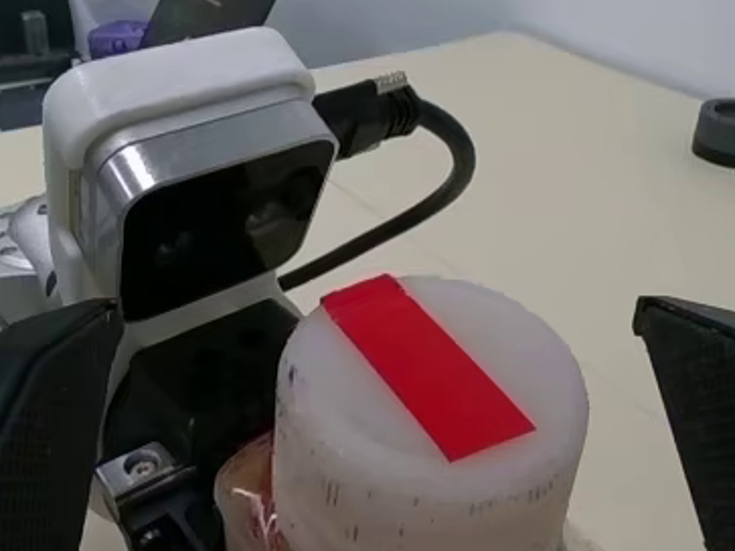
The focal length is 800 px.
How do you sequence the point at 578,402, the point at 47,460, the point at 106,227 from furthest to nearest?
the point at 106,227
the point at 578,402
the point at 47,460

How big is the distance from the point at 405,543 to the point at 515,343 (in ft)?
0.094

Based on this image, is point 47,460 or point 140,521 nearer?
point 47,460

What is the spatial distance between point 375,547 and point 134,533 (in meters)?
0.059

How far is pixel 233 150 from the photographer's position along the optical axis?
0.429 ft

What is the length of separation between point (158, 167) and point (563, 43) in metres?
0.848

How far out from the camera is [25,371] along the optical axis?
74mm

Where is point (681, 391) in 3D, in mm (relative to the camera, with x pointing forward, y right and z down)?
(95, 36, 13)

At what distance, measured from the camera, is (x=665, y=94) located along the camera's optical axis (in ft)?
2.586

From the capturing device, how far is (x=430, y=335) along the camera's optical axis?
102mm

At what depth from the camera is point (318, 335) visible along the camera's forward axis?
0.102 metres

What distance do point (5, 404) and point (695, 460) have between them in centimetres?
7.4

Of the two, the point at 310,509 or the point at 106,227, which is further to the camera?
the point at 106,227

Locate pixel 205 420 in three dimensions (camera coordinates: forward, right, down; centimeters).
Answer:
(14.3, -3.0, 2.6)

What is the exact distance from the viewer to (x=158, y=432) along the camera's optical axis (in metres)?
0.150

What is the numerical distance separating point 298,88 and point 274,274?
4.4 centimetres

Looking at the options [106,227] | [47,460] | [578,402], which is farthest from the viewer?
[106,227]

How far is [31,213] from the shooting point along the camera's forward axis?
0.678 feet

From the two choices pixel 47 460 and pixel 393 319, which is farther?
pixel 393 319

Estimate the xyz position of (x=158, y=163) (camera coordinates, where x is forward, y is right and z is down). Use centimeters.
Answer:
(12.6, -3.4, -1.8)

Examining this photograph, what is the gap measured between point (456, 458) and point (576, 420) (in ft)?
0.055

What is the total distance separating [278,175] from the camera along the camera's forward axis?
14.0 centimetres

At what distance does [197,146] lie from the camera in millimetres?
129
